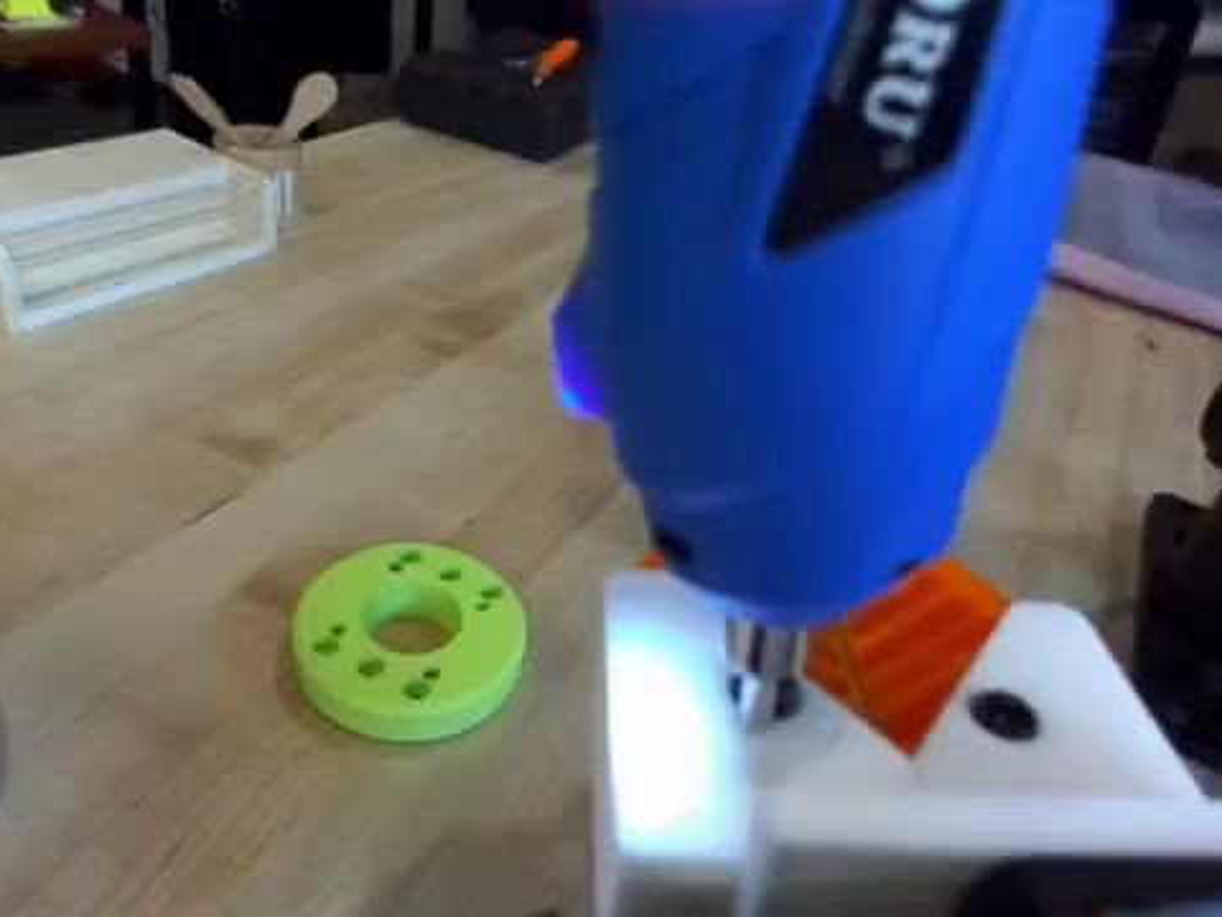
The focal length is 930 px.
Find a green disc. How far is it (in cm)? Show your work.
Location: (406, 696)
Endpoints: (291, 643), (525, 643)
Span in the image = 525 − 291 = 234 px
True span ≈ 8.9 cm
Depth = focal length × true span ÷ span in the image = 930 × 8.9 ÷ 234 = 35.4 cm
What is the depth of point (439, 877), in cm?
30.1
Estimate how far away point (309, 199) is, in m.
0.739
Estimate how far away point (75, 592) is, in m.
0.377
